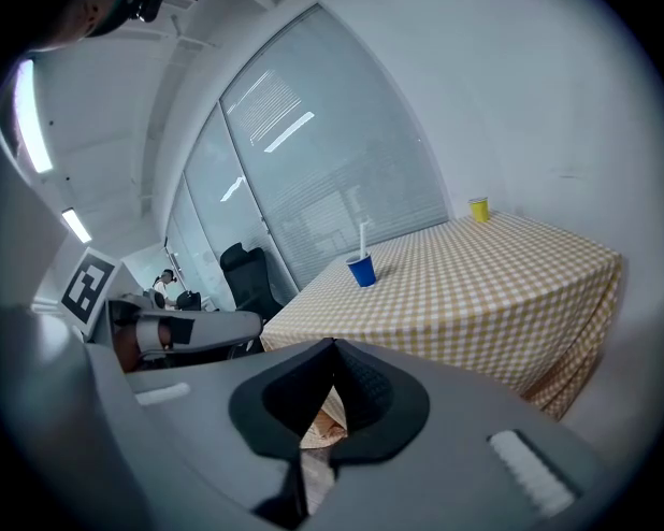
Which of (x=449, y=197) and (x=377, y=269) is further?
(x=449, y=197)

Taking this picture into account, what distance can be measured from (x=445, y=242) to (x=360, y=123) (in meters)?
0.69

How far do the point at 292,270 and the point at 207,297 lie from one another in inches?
87.93

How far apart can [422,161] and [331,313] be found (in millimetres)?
735

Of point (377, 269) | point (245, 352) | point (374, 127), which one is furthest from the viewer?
point (245, 352)

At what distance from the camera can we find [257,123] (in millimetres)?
840

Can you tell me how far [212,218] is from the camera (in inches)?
57.60

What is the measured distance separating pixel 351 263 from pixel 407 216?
1.669 feet

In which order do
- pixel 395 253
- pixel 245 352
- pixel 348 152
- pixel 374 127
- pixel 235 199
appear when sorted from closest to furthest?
pixel 395 253, pixel 374 127, pixel 348 152, pixel 245 352, pixel 235 199

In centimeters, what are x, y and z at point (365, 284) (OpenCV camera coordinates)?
(8.6, 4.8, 40.8)

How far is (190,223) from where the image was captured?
179.4 centimetres

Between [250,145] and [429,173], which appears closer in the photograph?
[429,173]

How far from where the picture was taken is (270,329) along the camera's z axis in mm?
405

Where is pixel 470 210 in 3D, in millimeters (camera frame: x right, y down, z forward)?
(593, -236, 549)

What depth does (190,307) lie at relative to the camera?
1.53m

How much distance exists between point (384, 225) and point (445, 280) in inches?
22.22

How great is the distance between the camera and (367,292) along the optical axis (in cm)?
37.7

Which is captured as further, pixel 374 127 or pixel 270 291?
pixel 270 291

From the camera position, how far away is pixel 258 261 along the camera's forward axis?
1.22 m

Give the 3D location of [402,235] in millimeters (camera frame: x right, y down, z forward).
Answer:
(354, -148, 770)

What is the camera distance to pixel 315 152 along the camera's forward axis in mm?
781

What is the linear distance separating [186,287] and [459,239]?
4757mm

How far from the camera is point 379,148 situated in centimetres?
64.7
